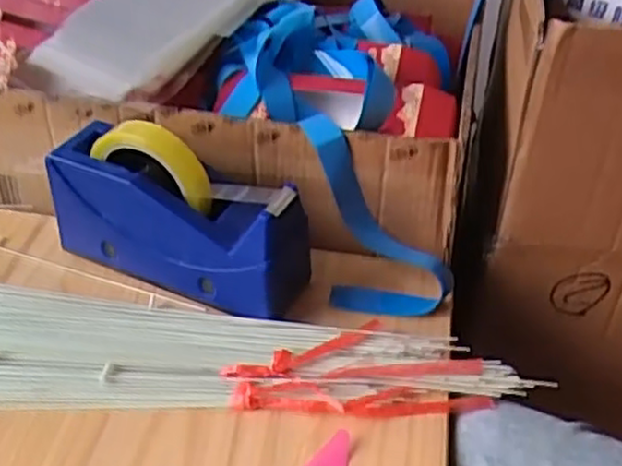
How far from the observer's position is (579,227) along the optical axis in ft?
1.98

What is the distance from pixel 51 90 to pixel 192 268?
21.8cm

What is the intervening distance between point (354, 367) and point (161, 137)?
0.22 metres

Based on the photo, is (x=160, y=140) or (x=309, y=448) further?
(x=160, y=140)

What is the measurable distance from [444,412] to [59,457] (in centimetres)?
25.3

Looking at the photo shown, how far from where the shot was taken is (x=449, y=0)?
983 millimetres

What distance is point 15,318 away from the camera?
1.784ft

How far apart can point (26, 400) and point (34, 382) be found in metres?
0.01

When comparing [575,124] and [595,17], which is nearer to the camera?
[575,124]

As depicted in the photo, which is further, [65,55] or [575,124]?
[65,55]

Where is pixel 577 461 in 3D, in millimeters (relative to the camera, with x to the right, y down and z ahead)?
(162, 140, 454)

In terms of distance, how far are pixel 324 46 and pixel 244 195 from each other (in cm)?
23.5

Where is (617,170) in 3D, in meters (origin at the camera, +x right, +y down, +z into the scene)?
(0.231, -0.047, 0.563)

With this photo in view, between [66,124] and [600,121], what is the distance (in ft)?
1.41

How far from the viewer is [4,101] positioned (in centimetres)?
63.0

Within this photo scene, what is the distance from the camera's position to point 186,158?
1.767 feet

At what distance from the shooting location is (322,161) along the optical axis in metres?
0.58

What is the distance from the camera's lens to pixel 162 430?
1.563 feet

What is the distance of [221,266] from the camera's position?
52.9 cm

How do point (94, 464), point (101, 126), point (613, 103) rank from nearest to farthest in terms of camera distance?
1. point (94, 464)
2. point (613, 103)
3. point (101, 126)

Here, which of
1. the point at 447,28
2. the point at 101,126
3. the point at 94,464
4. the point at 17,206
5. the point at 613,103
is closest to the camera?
the point at 94,464

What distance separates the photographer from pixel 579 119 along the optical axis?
530mm

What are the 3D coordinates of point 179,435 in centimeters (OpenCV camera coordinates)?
(-8.6, 13.2, 47.4)
